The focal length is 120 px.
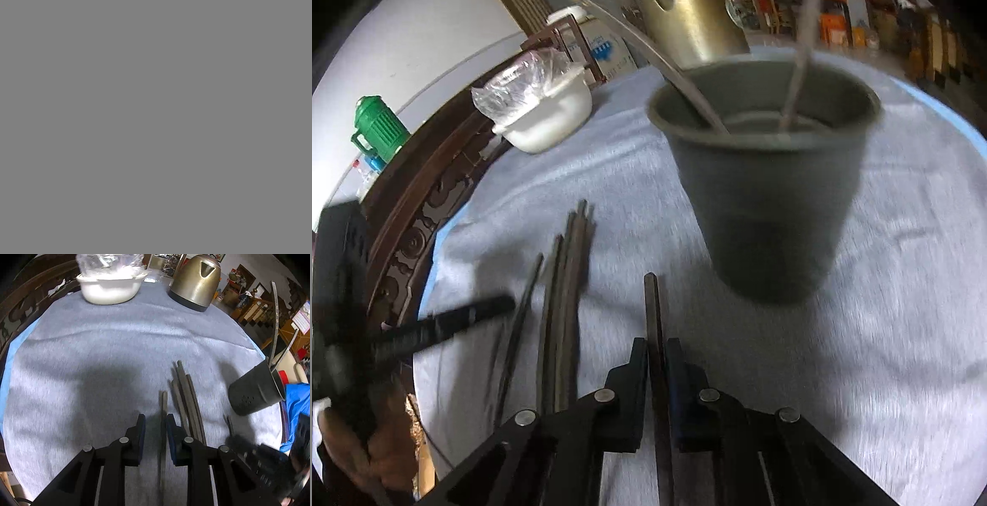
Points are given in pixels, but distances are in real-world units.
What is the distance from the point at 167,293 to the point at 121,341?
32.7cm

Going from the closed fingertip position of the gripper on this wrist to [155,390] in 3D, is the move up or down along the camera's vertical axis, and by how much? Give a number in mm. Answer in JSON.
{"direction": "up", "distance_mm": 31}

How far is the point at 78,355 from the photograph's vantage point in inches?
5.83

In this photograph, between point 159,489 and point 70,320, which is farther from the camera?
point 70,320

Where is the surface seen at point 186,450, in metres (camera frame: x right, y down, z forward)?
(0.021, 0.042, 0.070)

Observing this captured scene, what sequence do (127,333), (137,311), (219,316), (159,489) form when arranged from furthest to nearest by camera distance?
(219,316) → (137,311) → (127,333) → (159,489)

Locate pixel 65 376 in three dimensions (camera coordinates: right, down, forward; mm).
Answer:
(-121, -15, 128)

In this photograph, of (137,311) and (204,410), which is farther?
(137,311)

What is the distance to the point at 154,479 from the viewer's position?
11.0 cm

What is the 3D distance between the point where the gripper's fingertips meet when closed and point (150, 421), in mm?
12

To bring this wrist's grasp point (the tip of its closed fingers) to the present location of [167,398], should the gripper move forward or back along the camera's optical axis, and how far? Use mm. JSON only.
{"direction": "forward", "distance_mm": 28}

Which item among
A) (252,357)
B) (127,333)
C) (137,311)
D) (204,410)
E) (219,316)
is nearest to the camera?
(204,410)

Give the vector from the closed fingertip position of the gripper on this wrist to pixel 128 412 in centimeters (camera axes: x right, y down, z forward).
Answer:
(-3.1, -0.6, 0.6)

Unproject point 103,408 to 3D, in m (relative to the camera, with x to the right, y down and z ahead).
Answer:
(-0.060, 0.025, 0.130)

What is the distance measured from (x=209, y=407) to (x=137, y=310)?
249mm

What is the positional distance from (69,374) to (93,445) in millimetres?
98

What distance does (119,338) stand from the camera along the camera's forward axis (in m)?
0.18

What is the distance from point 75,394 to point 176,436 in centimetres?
12.5

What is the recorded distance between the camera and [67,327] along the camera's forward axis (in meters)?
0.16

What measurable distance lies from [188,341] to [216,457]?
0.22 m

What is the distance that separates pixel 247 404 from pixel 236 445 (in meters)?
0.07

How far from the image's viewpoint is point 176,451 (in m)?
0.07

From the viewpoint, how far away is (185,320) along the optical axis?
26.2 cm

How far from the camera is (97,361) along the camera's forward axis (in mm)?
154

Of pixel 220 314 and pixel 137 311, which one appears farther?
pixel 220 314

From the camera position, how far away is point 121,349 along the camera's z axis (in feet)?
0.57

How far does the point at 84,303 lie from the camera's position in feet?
0.68
